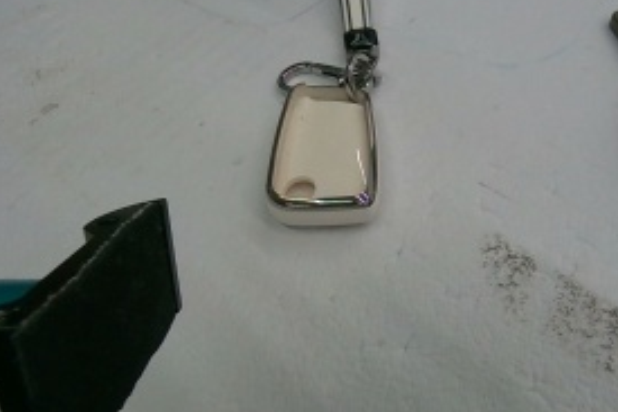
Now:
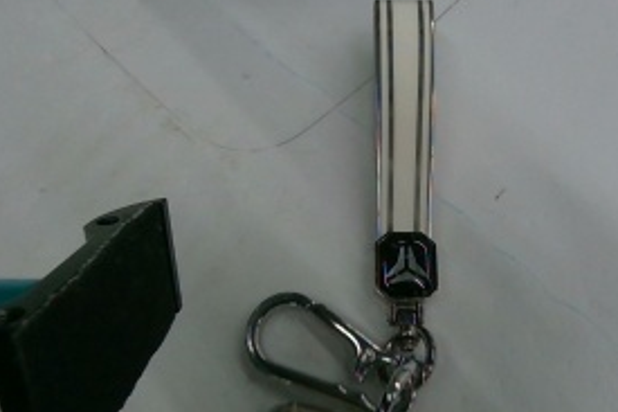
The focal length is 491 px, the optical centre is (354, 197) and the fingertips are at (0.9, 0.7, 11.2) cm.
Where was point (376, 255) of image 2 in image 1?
[344, 37]
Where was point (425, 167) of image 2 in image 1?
out of view
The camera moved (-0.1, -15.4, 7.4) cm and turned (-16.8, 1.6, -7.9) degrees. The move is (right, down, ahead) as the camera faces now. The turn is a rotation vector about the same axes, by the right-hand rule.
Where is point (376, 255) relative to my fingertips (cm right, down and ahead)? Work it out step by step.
Same point in image 1: (344, 37)
Lens distortion: small
With the camera's turn undone = (344, 37) rotated by (16.8, -1.6, 7.9) degrees = (364, -145)
Parallax in y = -145 − 255 = -400 px
Pixels from centre = -145 − 197 = -342 px
Depth = (focal length × move down − pixels from centre × move ahead) ÷ parallax = (491 × (-15.4) − (-342) × 7.4) ÷ (-400) = (-7561.4 − (-2530.8)) ÷ (-400) = -5030.6 ÷ (-400) = 12.6 cm
Right of the camera = (x − centre x) × depth ÷ focal length = (376 − 354) × 12.6 ÷ 491 = 0.6 cm
Down from the camera = (y − centre y) × depth ÷ focal length = (255 − 197) × 12.6 ÷ 491 = 1.5 cm
From the fingertips = (right, down, depth) − fingertips = (0.6, 1.5, 12.6) − (0.9, 0.7, 11.2) = (-0.3, 0.8, 1.4) cm
Is that point where the fingertips would close? maybe
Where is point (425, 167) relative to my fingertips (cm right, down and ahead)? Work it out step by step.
Same point in image 1: out of view, so can't triangulate
Depth ≈ 13.5 cm
Right of the camera = (x − centre x) × depth ÷ focal length = (425 − 354) × 13.5 ÷ 491 = 2.0 cm
Down from the camera = (y − centre y) × depth ÷ focal length = (167 − 197) × 13.5 ÷ 491 = -0.8 cm
From the fingertips = (right, down, depth) − fingertips = (2.0, -0.8, 13.5) − (0.9, 0.7, 11.2) = (1.1, -1.5, 2.3) cm
Is that point where the fingertips would close? no
